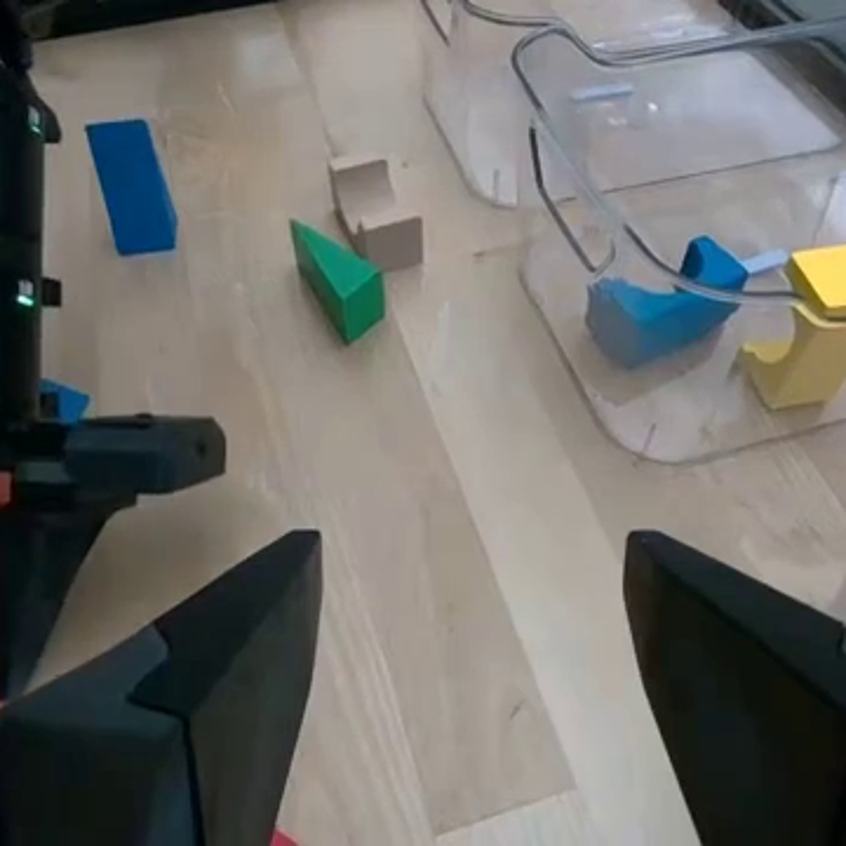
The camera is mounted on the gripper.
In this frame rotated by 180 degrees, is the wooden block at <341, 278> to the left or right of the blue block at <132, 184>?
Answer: Left
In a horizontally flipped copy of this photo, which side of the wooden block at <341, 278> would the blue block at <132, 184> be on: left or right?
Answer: Right
